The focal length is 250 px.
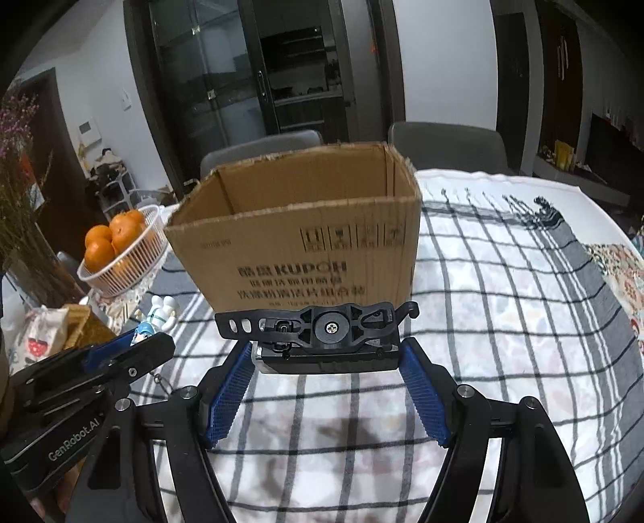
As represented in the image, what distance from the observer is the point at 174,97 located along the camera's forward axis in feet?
3.48

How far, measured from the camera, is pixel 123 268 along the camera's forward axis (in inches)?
14.05

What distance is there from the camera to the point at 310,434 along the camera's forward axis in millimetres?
194

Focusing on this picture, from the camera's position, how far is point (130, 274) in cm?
37.4

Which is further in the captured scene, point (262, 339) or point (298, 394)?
point (298, 394)

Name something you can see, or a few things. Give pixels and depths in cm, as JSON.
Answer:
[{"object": "black plastic clamp-style mount", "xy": [322, 338], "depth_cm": 9.6}]

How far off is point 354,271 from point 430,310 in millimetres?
117

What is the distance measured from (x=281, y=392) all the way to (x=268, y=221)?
0.16 meters

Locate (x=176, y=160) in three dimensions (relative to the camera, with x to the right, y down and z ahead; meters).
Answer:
(-1.029, -0.807, 1.350)

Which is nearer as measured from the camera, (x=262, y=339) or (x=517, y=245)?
(x=262, y=339)

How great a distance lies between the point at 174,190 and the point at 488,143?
1.81 meters

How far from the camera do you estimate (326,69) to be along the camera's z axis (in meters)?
2.47

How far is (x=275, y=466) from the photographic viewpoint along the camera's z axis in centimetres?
17.3

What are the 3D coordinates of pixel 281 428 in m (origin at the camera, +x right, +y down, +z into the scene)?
(-0.041, 0.142, 0.201)

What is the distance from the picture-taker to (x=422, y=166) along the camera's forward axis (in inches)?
21.93

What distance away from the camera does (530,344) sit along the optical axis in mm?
206

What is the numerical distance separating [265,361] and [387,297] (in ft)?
0.55

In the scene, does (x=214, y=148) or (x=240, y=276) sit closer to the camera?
(x=240, y=276)
